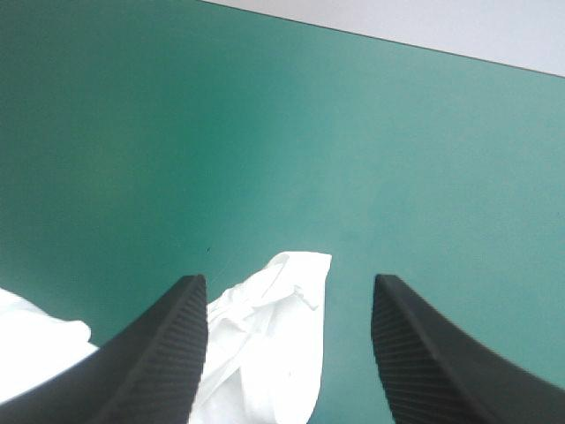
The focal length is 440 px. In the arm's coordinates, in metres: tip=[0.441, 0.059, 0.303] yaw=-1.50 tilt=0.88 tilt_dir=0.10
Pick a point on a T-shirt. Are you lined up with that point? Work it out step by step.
T-shirt: at (274, 352)
Going straight down, the gripper lands at: (290, 385)
Gap right in the image ≈ -0.012 m
Gap up in the image ≈ 0.021 m
Image right, in the arm's axes = (cos(yaw), sin(yaw)) = (cos(-1.50), sin(-1.50)) = (0.071, -0.997)
Image up, in the arm's axes = (-sin(yaw), cos(yaw)) = (0.997, 0.071)
Move = gap right * image right + gap up * image up = -0.012 * (0.071, -0.997) + 0.021 * (0.997, 0.071) = (0.020, 0.013) m
Goal = tip + move = (0.441, 0.059) + (0.020, 0.013) = (0.461, 0.072) m
Length of the move = sqrt(0.020^2 + 0.013^2) = 0.024 m
Lined up (within 0.02 m)? 0.024 >= 0.02, so no
